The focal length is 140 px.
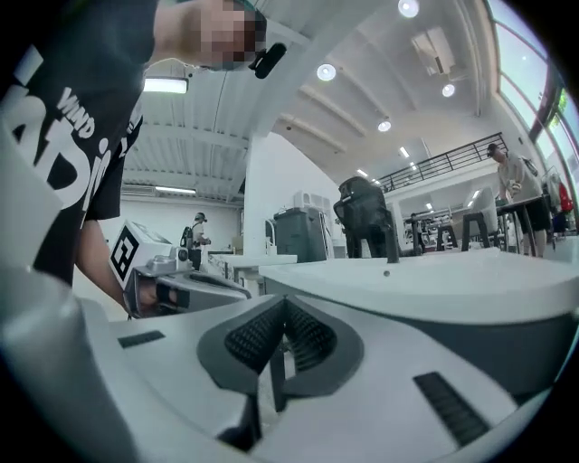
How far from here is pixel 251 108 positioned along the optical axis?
161.9 cm

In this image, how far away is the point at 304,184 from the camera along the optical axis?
10.902 feet

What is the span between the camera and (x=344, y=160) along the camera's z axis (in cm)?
661.7

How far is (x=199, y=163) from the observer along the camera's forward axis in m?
2.777

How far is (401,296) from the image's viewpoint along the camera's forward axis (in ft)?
0.376

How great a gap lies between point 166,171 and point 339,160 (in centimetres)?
768.1

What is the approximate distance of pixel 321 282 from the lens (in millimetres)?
226

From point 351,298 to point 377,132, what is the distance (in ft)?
24.708

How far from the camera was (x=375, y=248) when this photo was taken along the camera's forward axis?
95.1 centimetres

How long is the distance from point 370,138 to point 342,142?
1445 mm

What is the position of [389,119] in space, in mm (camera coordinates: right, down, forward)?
(4146, -4485, 3947)

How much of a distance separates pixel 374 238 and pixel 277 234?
1.080 metres

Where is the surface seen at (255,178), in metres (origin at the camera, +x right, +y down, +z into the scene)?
(-0.449, -0.682, 1.770)

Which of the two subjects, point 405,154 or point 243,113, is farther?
point 405,154

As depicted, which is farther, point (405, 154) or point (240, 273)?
point (405, 154)

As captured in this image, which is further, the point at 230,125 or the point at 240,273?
the point at 230,125

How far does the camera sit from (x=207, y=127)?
6.016ft
